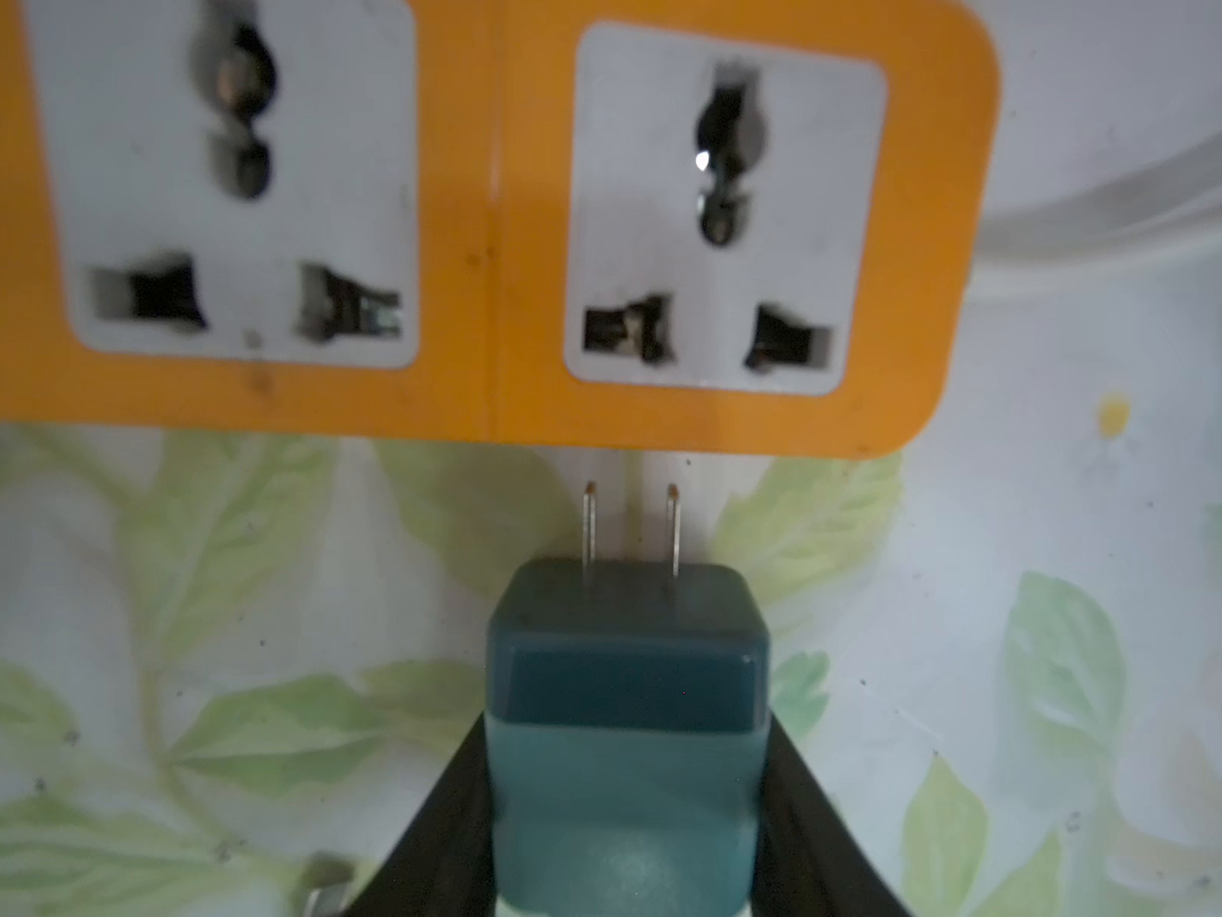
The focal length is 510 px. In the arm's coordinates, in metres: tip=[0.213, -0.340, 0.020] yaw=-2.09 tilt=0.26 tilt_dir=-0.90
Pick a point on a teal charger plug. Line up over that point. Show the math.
Teal charger plug: at (630, 647)
Going straight down, the gripper lands at: (629, 734)
Gap right in the image ≈ -0.002 m
Gap up in the image ≈ 0.028 m
Image right, in the arm's axes = (cos(yaw), sin(yaw)) = (cos(-2.09), sin(-2.09)) = (-0.496, -0.868)
Image up, in the arm's axes = (-sin(yaw), cos(yaw)) = (0.868, -0.496)
Move = gap right · image right + gap up · image up = -0.002 · (-0.496, -0.868) + 0.028 · (0.868, -0.496) = (0.025, -0.012) m
Target = tip + move = (0.213, -0.340) + (0.025, -0.012) = (0.238, -0.352) m
Length of the move = √(0.025² + (-0.012)²) = 0.028 m
Lined up to begin with (within 0.02 m)? 0.028 ≥ 0.02, so no
